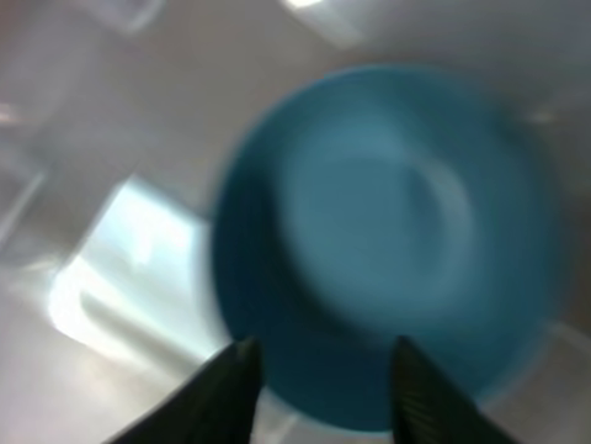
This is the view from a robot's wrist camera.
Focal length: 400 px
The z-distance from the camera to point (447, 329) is 22.4 centimetres.
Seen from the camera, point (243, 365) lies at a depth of 9.2 centimetres.
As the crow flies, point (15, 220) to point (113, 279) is 6.7 centimetres.
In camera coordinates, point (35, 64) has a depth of 23.9 centimetres.
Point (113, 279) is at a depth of 24.8 centimetres.
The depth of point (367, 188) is 23.5 centimetres.
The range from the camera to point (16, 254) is 24.7 centimetres.
